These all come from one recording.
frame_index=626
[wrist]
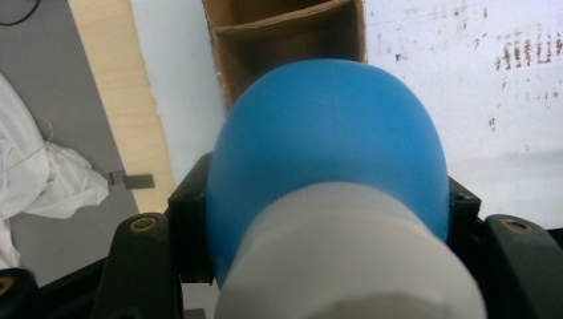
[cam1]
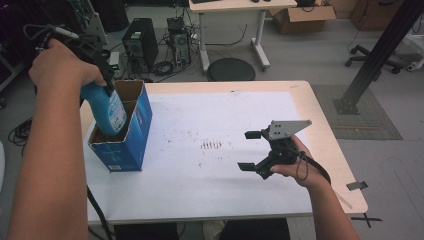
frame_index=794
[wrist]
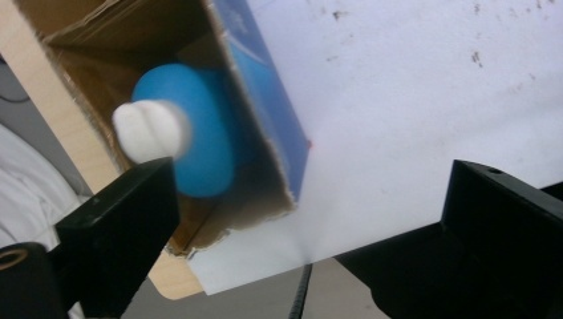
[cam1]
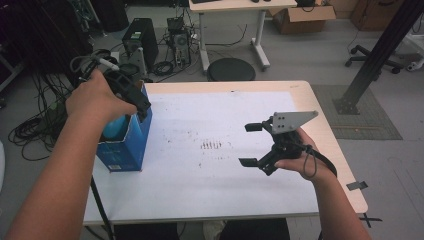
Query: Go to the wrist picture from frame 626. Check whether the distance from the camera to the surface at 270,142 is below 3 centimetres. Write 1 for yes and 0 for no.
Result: 0
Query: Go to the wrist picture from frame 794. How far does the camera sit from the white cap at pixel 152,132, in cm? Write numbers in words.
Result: fourteen centimetres
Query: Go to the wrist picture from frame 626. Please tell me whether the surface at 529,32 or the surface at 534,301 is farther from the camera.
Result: the surface at 529,32
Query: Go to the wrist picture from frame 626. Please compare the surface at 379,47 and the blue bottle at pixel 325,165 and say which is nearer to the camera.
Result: the blue bottle at pixel 325,165
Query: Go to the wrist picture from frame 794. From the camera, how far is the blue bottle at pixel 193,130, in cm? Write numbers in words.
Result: sixteen centimetres
